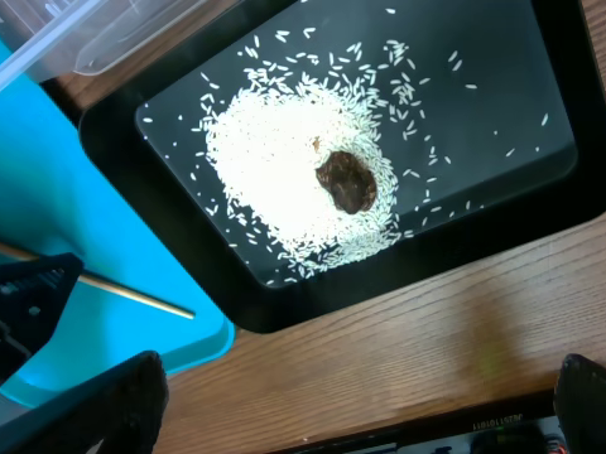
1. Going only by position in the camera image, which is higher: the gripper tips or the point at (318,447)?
the gripper tips
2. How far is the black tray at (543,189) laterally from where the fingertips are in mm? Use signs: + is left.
-117
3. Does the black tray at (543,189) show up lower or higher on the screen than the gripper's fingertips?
higher
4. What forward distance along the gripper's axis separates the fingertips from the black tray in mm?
176
